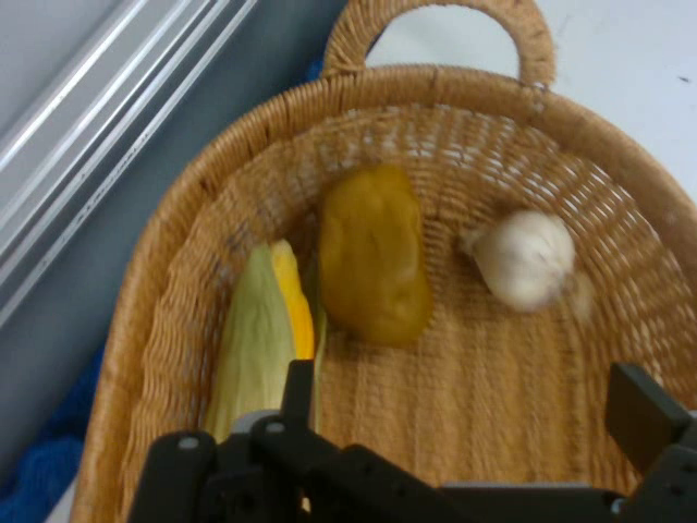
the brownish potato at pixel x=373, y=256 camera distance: 12.0 inches
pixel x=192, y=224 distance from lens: 12.2 inches
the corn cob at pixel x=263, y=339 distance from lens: 11.3 inches
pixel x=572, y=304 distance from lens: 13.6 inches
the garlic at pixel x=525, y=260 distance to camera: 12.4 inches
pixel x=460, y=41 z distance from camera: 16.7 inches
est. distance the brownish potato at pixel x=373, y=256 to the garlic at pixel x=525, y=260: 2.9 inches
